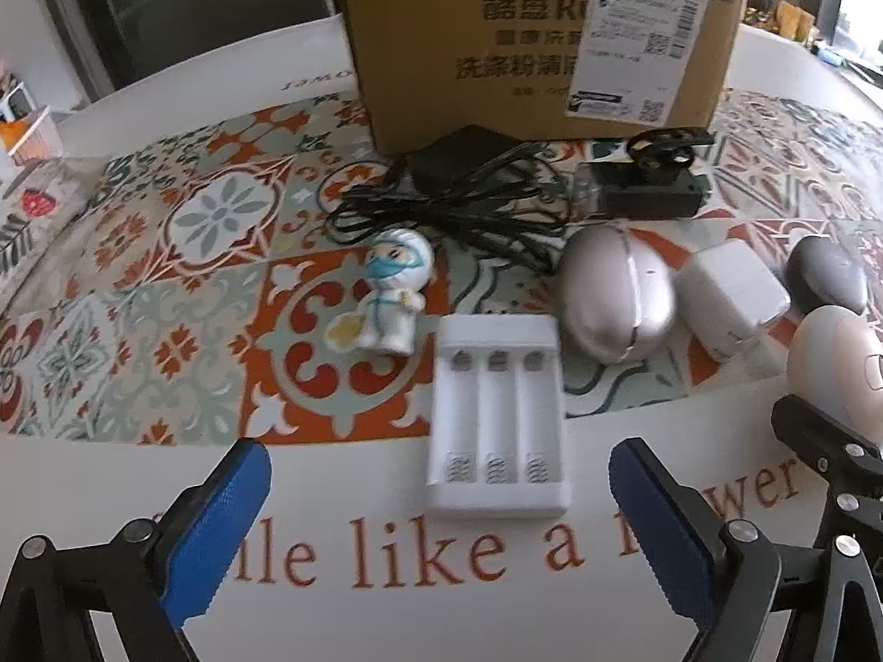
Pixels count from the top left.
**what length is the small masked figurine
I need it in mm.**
50 millimetres

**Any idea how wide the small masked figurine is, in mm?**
22 millimetres

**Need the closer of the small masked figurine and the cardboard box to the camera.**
The small masked figurine

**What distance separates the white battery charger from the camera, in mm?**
154 millimetres

